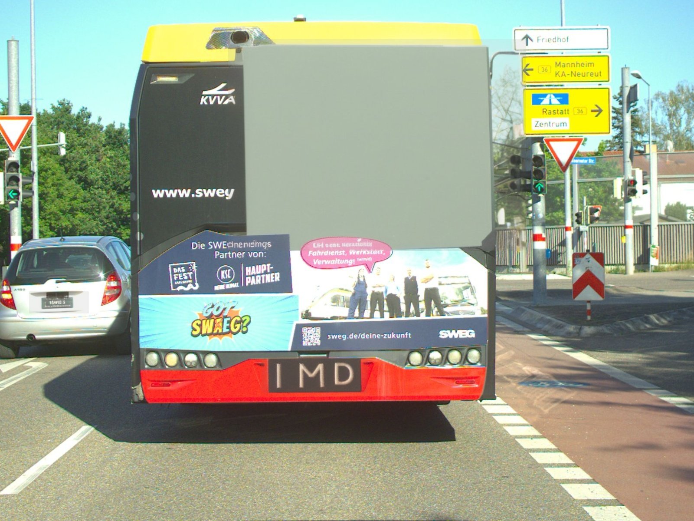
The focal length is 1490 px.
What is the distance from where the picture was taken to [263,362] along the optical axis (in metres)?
10.1

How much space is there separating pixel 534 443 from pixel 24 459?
3.74 meters

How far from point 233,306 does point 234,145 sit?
1.08m

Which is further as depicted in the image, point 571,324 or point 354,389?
point 571,324

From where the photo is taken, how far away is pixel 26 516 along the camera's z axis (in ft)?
27.0

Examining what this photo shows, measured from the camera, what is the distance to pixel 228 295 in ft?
33.1

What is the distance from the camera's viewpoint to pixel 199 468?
32.5 ft

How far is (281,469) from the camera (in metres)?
9.90

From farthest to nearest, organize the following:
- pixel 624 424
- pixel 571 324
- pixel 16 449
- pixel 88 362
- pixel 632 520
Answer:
pixel 571 324 → pixel 88 362 → pixel 624 424 → pixel 16 449 → pixel 632 520

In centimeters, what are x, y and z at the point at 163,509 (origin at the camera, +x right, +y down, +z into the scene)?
(-103, 139, 838)

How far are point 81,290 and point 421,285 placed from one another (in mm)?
9514

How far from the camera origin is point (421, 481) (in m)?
9.41

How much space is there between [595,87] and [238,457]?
21550 millimetres

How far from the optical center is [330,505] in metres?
8.63

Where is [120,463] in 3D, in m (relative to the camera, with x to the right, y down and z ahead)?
(-1.54, 1.38, 10.16)

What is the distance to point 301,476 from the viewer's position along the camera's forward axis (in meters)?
9.56

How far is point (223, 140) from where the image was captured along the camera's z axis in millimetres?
10082

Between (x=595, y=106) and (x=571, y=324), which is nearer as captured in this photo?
(x=571, y=324)

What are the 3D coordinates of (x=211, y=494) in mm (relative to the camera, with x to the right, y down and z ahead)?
(-814, 1398, 8958)

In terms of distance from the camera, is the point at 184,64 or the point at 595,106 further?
the point at 595,106

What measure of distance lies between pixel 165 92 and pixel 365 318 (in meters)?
2.04

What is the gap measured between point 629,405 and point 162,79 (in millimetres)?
5897

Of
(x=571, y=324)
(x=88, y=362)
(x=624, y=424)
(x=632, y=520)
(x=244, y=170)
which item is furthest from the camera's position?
(x=571, y=324)
